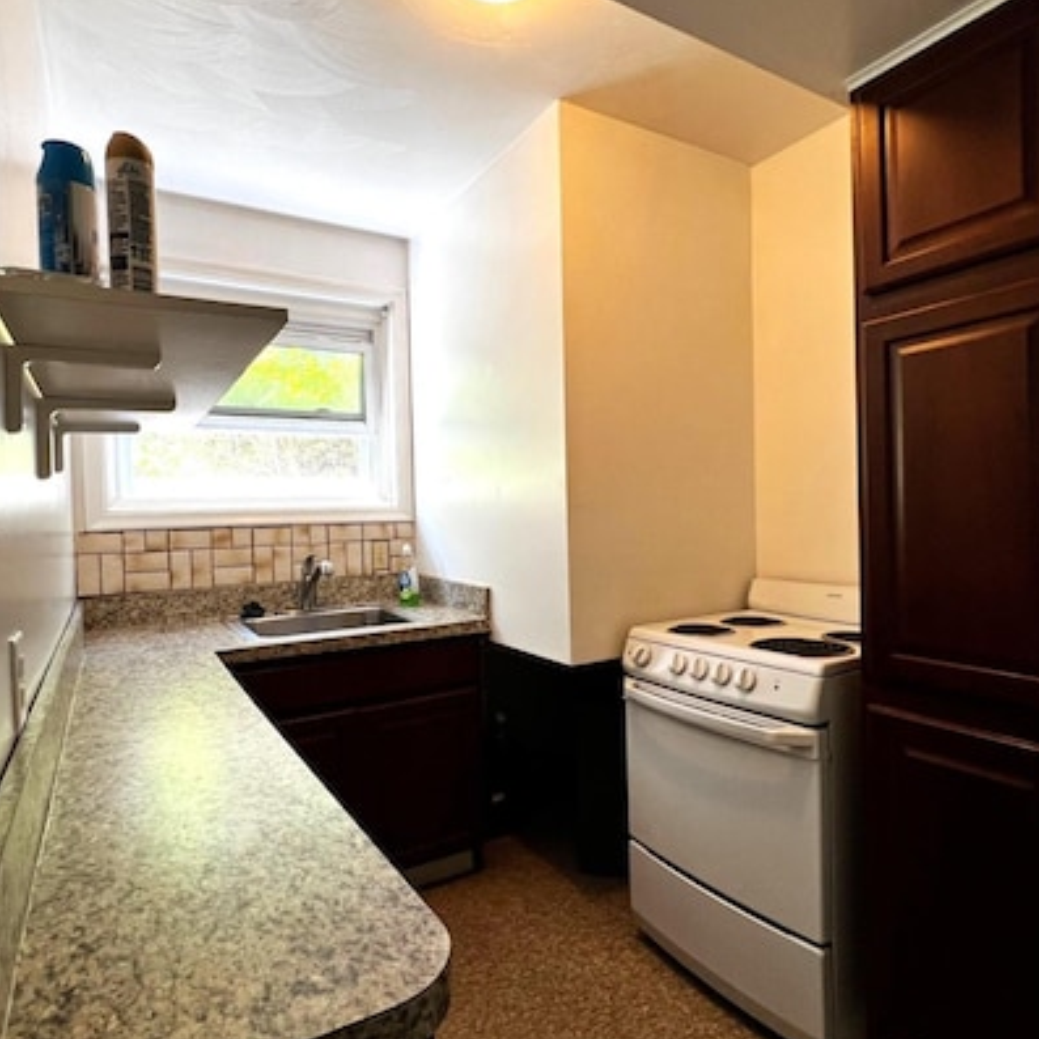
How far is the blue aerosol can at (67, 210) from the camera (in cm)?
81.6
